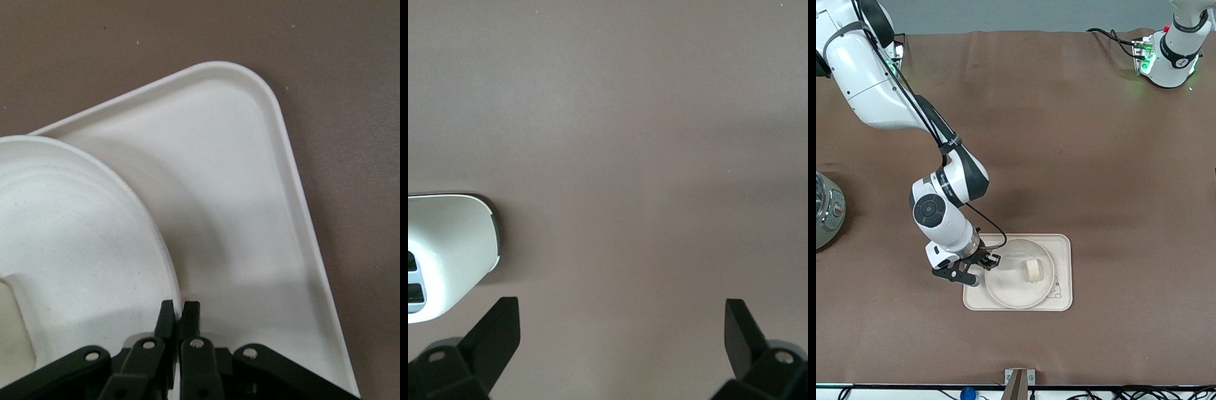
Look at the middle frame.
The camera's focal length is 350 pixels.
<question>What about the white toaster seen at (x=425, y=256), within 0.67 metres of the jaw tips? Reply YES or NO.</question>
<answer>YES.</answer>
